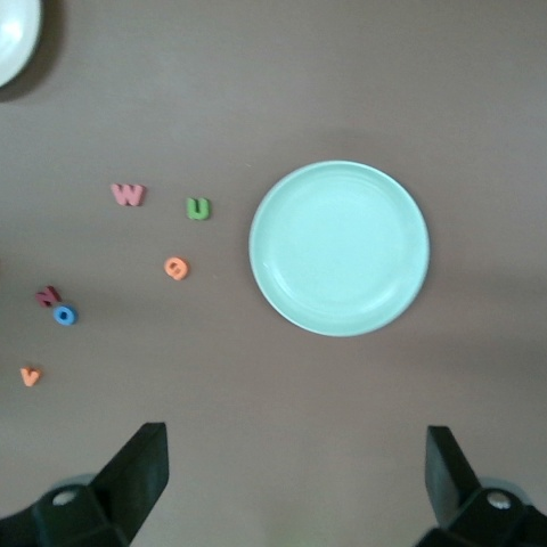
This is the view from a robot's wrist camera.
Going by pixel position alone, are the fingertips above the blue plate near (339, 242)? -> no
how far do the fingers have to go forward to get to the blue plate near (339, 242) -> 14.0 inches
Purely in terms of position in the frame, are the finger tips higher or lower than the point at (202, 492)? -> higher
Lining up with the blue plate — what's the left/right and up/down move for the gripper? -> right 1.0 inches, then up 2.3 inches
